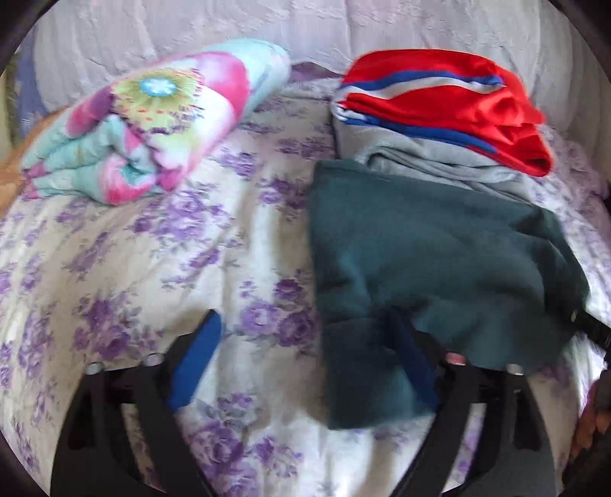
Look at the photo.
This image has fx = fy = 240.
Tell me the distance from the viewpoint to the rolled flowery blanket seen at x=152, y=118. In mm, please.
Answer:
137
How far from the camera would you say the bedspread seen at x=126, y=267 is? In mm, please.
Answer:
118
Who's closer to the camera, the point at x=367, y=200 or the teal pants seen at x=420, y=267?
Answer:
teal pants seen at x=420, y=267
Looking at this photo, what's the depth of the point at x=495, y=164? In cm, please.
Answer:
15.1
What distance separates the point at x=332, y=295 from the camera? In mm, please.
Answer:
111
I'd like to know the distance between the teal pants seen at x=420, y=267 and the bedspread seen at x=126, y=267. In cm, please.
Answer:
17.5
